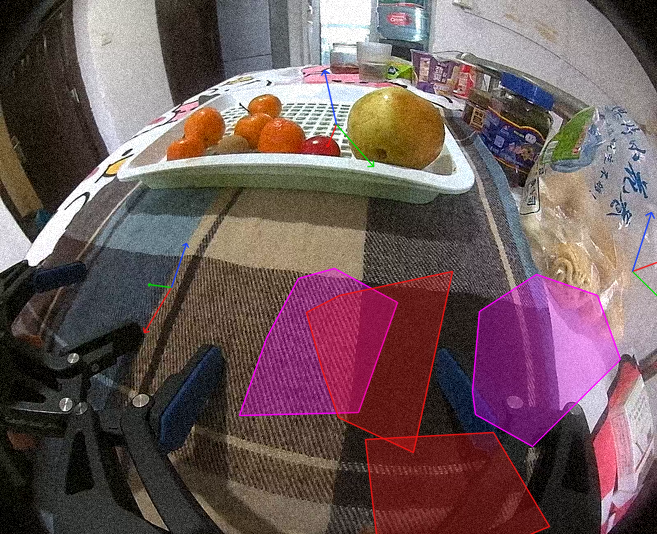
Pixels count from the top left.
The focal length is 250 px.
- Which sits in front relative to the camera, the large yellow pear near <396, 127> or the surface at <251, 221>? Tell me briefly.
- Closer: the large yellow pear near <396, 127>
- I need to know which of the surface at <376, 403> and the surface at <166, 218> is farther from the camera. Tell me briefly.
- The surface at <166, 218> is deeper.
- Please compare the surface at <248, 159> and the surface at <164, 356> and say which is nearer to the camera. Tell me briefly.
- That's the surface at <164, 356>.
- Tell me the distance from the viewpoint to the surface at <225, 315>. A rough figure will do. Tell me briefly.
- Roughly 5 in from the viewpoint.
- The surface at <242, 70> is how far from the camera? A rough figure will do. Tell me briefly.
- The surface at <242, 70> sits about 65 in away.
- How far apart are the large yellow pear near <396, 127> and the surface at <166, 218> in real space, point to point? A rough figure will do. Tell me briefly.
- Straight line: 7 in.
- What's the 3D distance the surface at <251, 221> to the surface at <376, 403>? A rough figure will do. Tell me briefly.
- About 5 in, straight-line.
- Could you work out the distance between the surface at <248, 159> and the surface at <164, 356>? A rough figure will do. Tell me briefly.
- roughly 5 in
